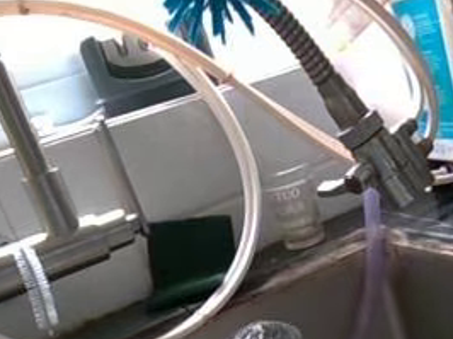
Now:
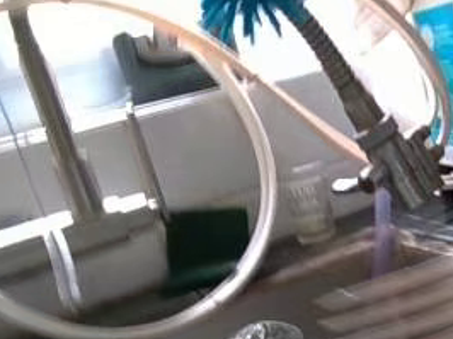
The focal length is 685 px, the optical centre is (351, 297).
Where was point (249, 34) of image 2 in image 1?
[219, 33]
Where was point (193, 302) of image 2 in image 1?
[180, 318]
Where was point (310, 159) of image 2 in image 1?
[295, 161]
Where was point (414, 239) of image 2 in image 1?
[407, 238]
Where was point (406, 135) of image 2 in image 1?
[392, 130]
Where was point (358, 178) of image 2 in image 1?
[344, 178]
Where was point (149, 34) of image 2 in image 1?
[117, 39]
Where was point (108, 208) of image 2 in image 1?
[83, 224]
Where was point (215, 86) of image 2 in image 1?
[191, 91]
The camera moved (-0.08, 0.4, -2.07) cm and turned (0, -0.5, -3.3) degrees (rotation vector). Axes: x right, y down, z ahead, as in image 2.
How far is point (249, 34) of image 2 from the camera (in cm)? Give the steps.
Match in image 1: (219, 33)
Lens distortion: small
Without the rotation = (219, 33) rotated by (0, 0.5, 3.3) degrees = (241, 26)
Shift in x = 241 − 249 = -8 px, too small to triangulate
Depth by eye ≈ 34.2 cm
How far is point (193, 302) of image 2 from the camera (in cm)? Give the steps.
Match in image 1: (180, 318)
Lens distortion: small
Without the rotation = (180, 318) rotated by (0, 0.5, 3.3) degrees = (185, 308)
Shift in x = 185 − 193 = -8 px, too small to triangulate
Depth by eye ≈ 47.7 cm
